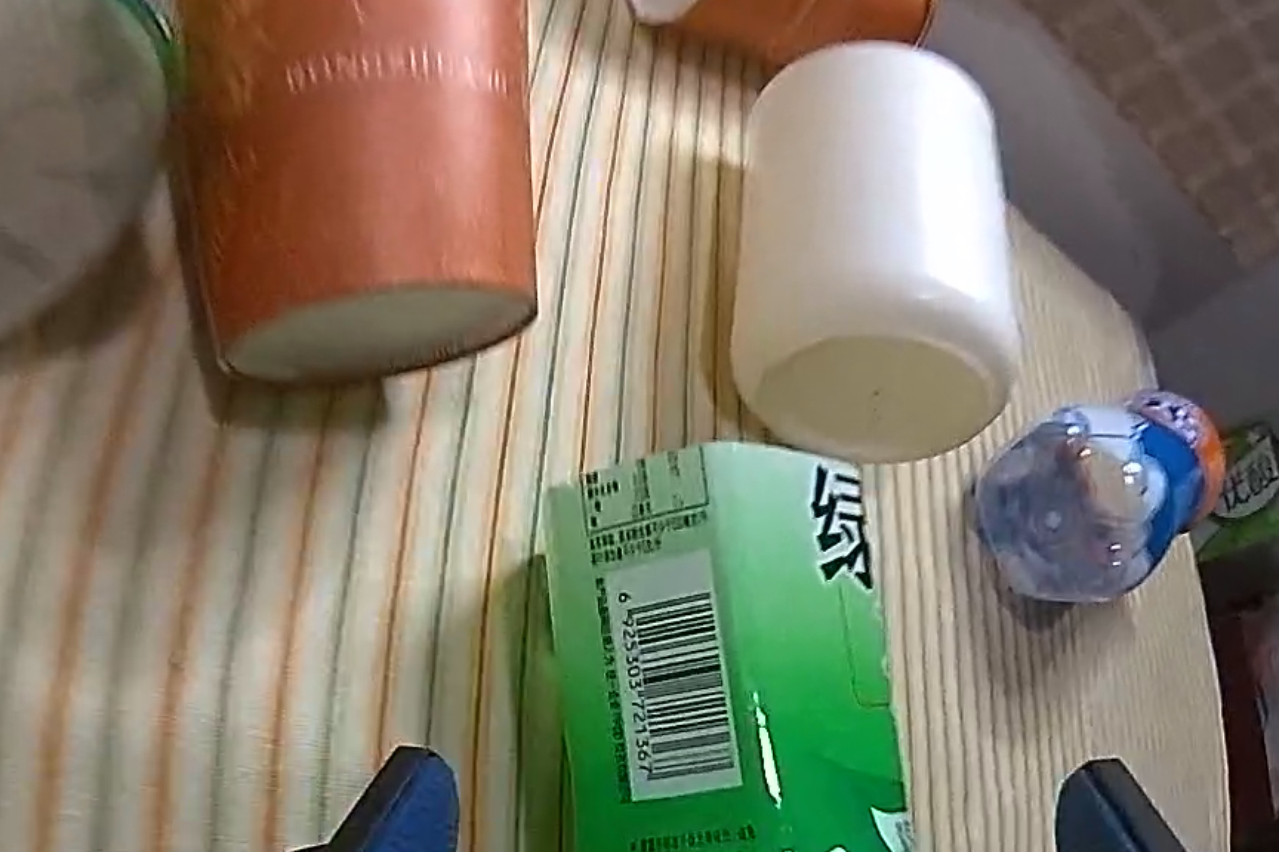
- In a horizontally mirrored copy of this shot, the white cup at (872, 340) sits on which side of the large orange cup at (354, 133), right or left?
= left
- Using a heat-style depth colormap where near is light and far is dark, would the large orange cup at (354, 133) or the white cup at (872, 340) be the lighter patch? Answer the white cup at (872, 340) or the large orange cup at (354, 133).
= the large orange cup
- Suppose a laser rangefinder on the camera measures both. Which reflection returns later, the large orange cup at (354, 133) or the white cup at (872, 340)?
= the white cup
- Would cropping away the left half of this picture keep the white cup at (872, 340) in view?
= yes
